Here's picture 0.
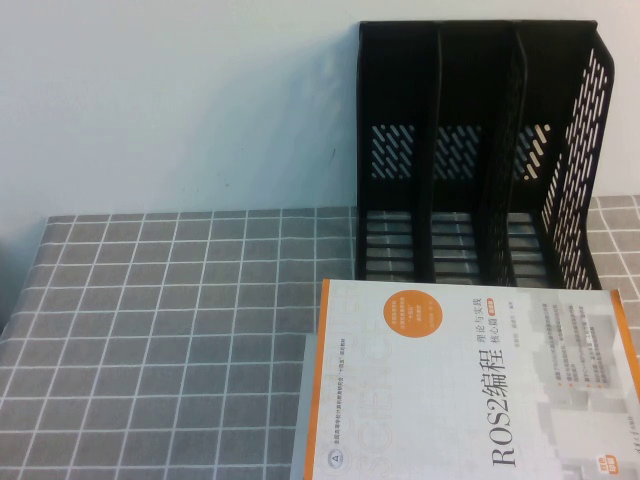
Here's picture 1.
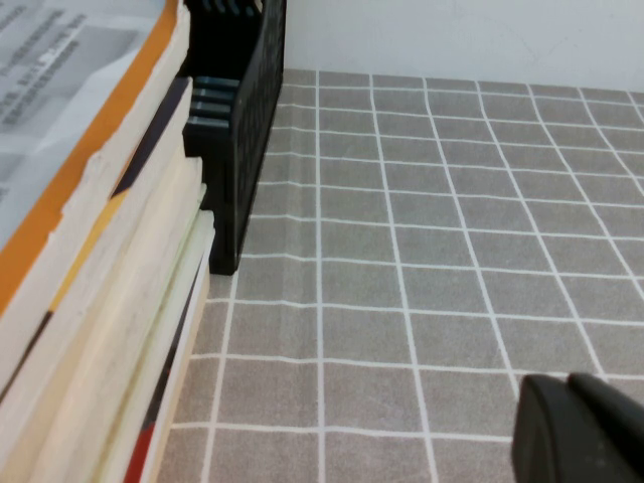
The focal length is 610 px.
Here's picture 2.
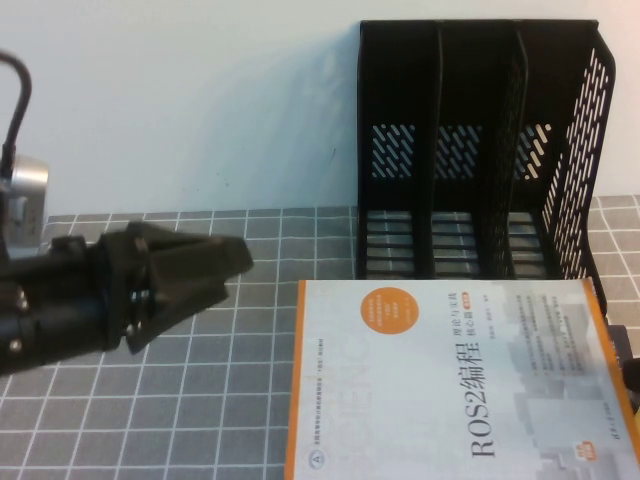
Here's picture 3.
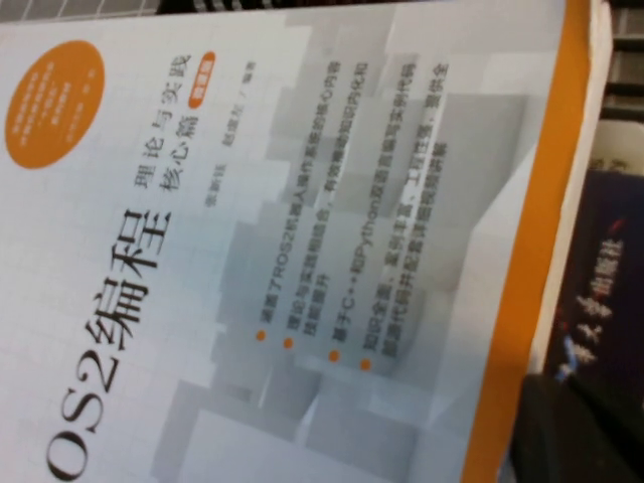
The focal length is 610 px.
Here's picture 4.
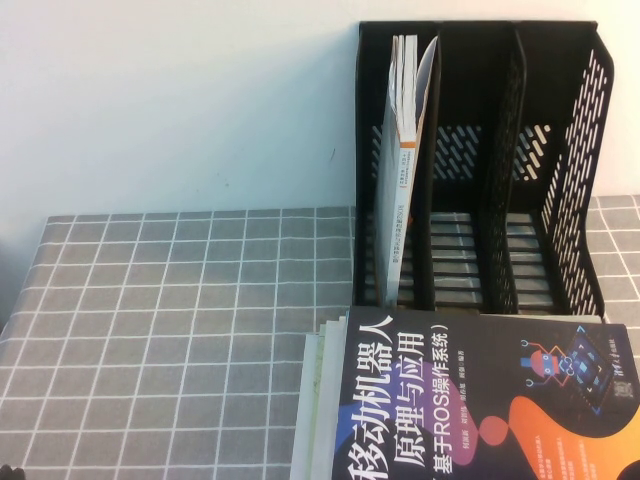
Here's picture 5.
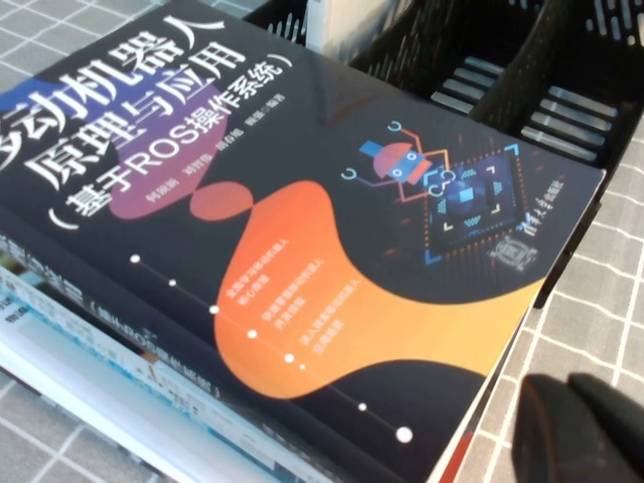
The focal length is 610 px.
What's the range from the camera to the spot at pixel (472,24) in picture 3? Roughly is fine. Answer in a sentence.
The camera is 6 inches from the spot at pixel (472,24) in picture 3.
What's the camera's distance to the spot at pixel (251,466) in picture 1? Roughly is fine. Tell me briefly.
Approximately 10 inches.
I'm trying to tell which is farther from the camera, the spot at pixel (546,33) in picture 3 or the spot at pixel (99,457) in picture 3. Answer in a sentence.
The spot at pixel (99,457) in picture 3 is the farther one.
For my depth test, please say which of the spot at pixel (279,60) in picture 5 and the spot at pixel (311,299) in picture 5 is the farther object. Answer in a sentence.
The spot at pixel (279,60) in picture 5 is further away.
